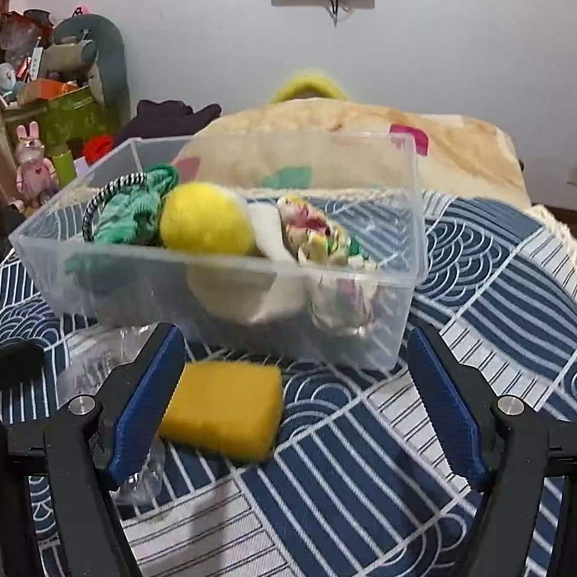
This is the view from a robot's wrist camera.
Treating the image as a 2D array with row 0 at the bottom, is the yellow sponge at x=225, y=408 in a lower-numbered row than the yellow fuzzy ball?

yes

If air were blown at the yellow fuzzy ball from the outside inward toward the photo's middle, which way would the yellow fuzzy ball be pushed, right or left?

right

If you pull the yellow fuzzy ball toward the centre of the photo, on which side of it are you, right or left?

right

